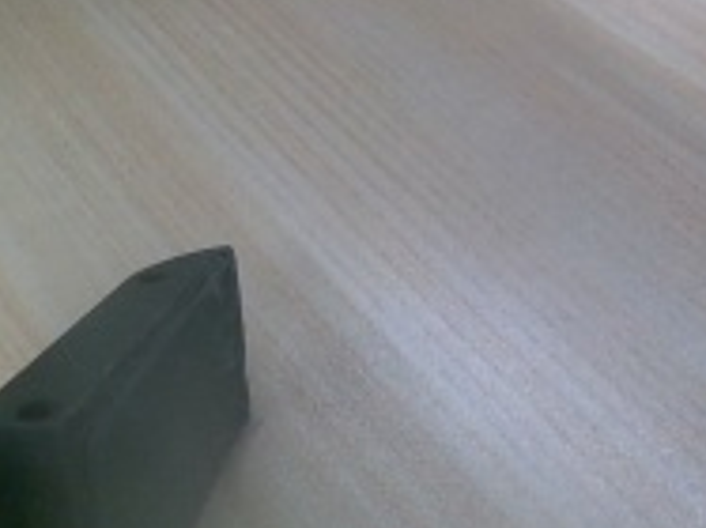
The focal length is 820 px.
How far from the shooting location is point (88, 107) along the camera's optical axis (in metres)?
0.14

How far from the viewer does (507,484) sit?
3.85 inches

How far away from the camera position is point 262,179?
12.4 cm

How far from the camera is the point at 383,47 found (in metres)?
0.13

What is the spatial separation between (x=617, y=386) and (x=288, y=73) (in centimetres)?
7.1

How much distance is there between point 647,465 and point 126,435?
6.0 cm

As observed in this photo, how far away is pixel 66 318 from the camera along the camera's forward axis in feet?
0.39

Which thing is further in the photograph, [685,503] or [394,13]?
[394,13]

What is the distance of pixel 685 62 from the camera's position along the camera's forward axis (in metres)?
0.12

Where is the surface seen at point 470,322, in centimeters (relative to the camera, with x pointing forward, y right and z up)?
(10.8, 1.6, -0.8)

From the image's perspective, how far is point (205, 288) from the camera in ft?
0.28

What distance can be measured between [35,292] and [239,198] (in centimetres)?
3.0

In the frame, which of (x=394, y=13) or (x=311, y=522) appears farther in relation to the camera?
(x=394, y=13)

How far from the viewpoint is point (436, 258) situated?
0.373 ft

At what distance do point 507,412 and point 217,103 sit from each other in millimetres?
67

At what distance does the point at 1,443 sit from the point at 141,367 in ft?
0.04

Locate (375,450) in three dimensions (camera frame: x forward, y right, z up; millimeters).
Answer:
(102, 3, -23)

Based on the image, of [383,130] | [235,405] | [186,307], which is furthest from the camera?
[383,130]

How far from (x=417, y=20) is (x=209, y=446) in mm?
79

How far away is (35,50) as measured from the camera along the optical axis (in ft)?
0.47

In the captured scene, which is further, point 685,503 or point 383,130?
point 383,130

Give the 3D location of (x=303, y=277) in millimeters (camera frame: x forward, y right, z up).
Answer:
(115, -6, -2)

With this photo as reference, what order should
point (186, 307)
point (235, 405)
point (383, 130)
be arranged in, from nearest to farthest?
point (186, 307) → point (235, 405) → point (383, 130)
